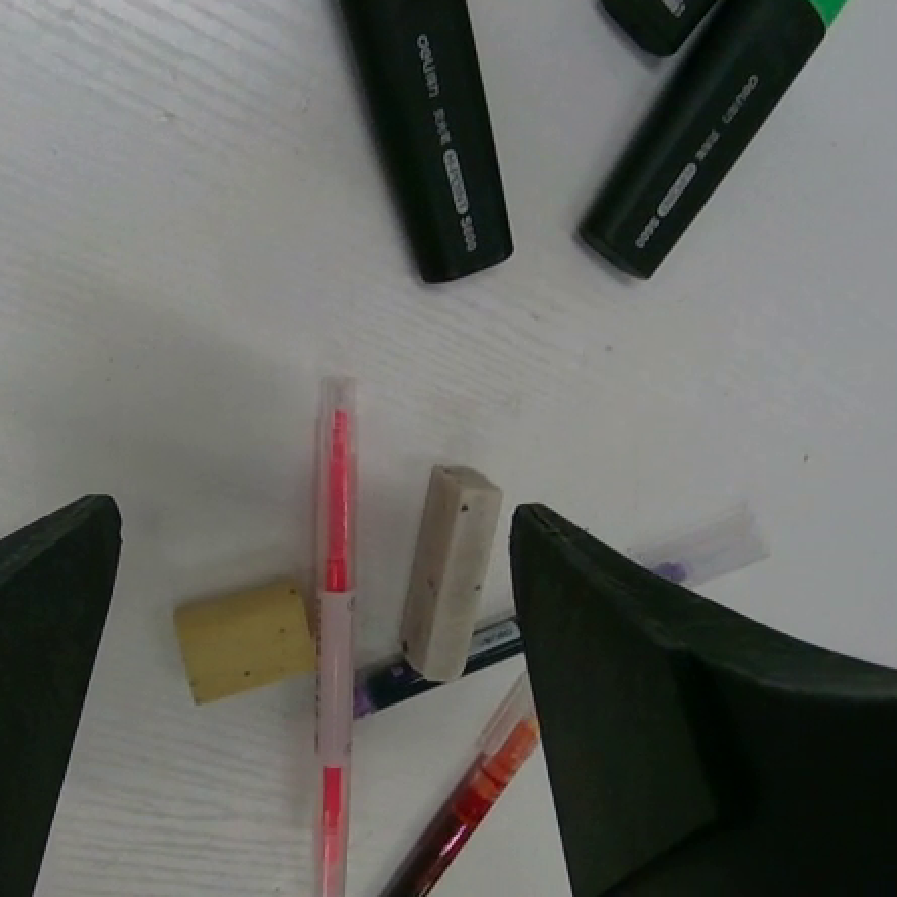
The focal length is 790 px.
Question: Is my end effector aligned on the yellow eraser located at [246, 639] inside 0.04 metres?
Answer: no

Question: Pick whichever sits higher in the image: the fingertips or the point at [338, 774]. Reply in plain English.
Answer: The fingertips are higher in the image.

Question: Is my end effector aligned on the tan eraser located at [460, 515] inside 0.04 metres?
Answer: no

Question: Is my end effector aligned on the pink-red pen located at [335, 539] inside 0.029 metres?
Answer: no

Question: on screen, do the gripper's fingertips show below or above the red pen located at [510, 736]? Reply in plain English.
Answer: In the 2D image, the gripper's fingertips are above the red pen located at [510, 736].

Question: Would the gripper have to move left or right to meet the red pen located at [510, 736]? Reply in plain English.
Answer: The red pen located at [510, 736]? right.

